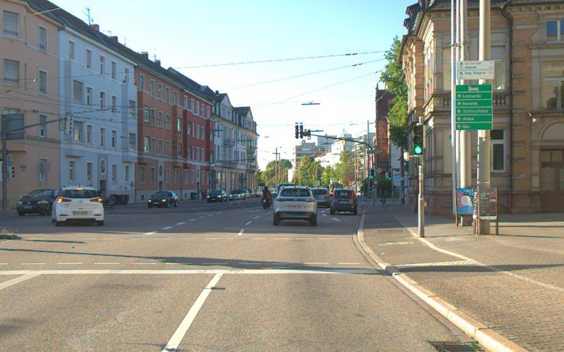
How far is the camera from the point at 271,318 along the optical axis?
25.2ft

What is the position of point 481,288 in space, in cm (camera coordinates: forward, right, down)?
(943, 289, 157)

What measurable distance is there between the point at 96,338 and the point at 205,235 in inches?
516

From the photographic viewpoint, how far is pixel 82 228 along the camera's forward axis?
2200 centimetres

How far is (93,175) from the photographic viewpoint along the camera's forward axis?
6186 centimetres

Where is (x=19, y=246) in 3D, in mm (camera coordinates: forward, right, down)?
(15602, -6328, 1612)

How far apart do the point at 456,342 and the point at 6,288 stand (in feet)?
20.6

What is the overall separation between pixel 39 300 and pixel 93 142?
55593mm

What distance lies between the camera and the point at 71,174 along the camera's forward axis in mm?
58092

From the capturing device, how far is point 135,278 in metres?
10.6

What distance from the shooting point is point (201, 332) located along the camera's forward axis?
6.77 m

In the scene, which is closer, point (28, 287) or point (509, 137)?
point (28, 287)

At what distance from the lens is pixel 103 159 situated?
64.2 meters

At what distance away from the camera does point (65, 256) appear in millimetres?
13656

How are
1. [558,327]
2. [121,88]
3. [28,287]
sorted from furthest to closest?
[121,88] > [28,287] > [558,327]

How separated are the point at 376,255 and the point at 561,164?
2131cm

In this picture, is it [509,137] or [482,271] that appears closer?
[482,271]

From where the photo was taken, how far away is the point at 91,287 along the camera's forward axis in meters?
9.62

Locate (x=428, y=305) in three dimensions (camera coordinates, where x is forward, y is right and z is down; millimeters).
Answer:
(8662, 1954, 1646)

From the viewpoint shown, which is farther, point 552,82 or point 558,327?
point 552,82

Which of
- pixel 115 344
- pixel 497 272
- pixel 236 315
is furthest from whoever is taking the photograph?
pixel 497 272

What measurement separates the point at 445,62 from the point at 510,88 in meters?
3.53

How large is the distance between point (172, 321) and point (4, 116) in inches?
1681
